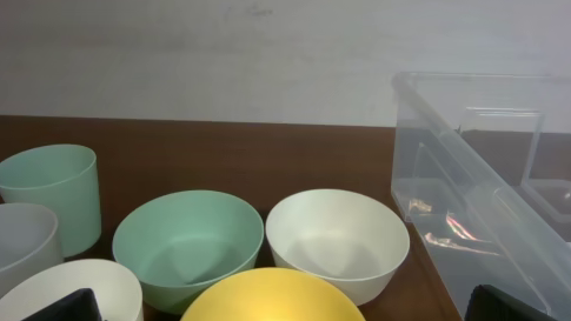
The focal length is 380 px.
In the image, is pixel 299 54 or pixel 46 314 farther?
pixel 299 54

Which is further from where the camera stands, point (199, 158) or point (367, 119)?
point (367, 119)

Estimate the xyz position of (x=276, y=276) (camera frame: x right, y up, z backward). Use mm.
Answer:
(-7, -84, -271)

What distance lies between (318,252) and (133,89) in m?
0.41

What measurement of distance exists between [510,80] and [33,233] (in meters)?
0.48

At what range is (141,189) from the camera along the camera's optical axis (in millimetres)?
448

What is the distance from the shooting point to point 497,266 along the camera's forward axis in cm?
23.7

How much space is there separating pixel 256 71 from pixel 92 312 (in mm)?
528

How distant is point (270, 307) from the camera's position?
0.911 feet

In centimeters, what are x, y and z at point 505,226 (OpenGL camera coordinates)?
(12.5, -3.8, -21.4)

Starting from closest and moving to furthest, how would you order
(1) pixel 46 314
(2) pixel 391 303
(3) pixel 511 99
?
(1) pixel 46 314 → (2) pixel 391 303 → (3) pixel 511 99

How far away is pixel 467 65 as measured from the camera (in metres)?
0.58

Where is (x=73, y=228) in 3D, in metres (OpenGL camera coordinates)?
(-0.187, -0.060, -0.334)

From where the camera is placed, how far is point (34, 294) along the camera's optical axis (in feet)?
0.69

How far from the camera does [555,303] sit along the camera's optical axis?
0.18m

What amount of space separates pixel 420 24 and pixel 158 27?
380 mm

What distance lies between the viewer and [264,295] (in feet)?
0.90

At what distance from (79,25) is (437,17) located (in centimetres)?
51.6

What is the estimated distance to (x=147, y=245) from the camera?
0.34m

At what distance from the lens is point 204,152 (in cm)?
53.7

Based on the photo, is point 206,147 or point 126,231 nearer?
point 126,231

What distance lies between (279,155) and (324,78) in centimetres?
15.0

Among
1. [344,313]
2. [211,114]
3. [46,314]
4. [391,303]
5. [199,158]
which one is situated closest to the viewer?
[46,314]
